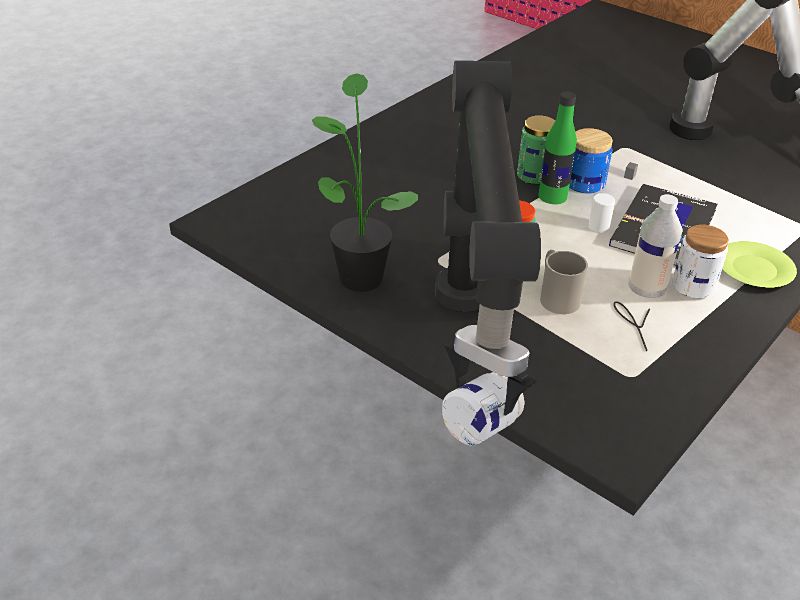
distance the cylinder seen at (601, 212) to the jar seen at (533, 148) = 21 centimetres
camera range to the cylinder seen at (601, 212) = 178 centimetres
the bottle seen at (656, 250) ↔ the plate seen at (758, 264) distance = 28 centimetres
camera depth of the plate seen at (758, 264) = 174 centimetres
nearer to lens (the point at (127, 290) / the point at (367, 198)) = the point at (367, 198)
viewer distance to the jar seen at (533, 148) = 189 centimetres
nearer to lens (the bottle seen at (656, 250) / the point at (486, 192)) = the point at (486, 192)
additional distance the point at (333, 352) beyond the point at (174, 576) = 60 centimetres
